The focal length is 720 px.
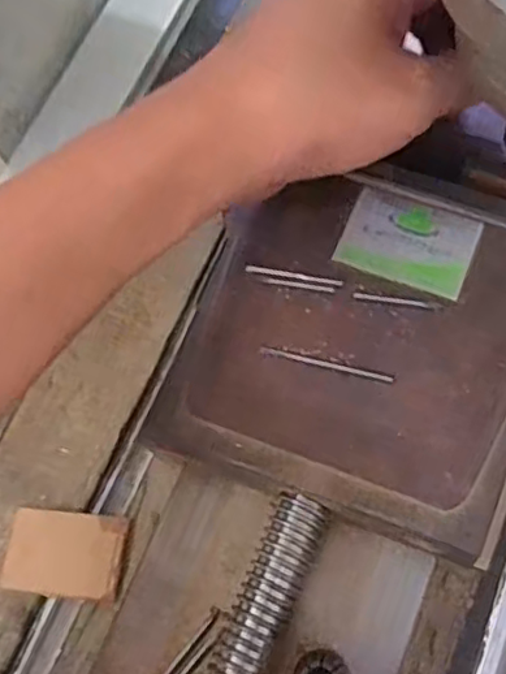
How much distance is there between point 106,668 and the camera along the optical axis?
10.55 inches

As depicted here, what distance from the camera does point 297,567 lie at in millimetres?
252

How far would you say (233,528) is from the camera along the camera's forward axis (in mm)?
280

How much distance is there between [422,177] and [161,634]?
0.204m

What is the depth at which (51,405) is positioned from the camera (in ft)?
1.252

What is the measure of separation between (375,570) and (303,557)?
0.106 ft

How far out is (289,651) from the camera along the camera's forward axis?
0.261 metres

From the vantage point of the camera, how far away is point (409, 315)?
10.48 inches

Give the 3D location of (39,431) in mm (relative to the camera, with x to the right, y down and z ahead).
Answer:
(-105, 49, 376)

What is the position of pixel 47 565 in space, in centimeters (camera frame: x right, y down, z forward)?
(-9.6, 11.0, 34.8)

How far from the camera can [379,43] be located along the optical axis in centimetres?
22.3

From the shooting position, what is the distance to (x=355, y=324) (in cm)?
26.7

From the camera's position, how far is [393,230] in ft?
0.920

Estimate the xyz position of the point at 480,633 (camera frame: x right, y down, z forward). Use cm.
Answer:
(10.6, 13.8, 31.4)
